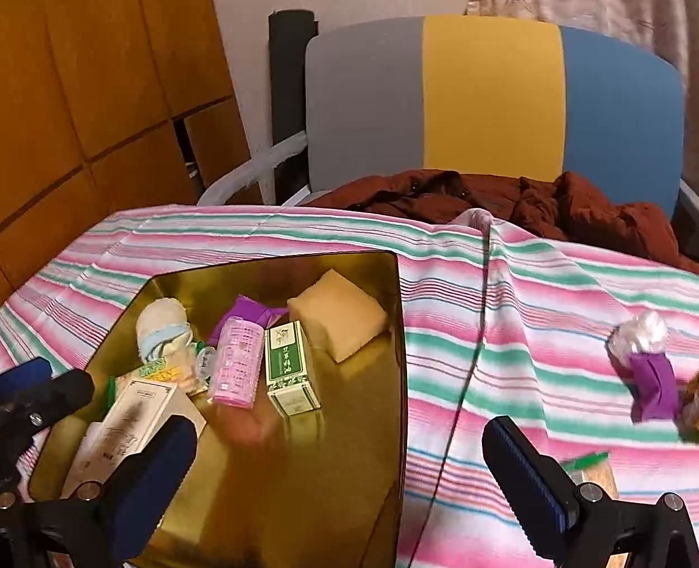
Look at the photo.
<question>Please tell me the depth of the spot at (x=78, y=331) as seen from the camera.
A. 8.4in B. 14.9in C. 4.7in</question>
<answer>B.</answer>
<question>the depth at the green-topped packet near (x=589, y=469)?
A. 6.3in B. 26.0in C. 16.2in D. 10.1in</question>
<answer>A.</answer>
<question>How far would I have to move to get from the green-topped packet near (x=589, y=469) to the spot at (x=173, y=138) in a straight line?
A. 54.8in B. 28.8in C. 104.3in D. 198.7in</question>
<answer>A.</answer>
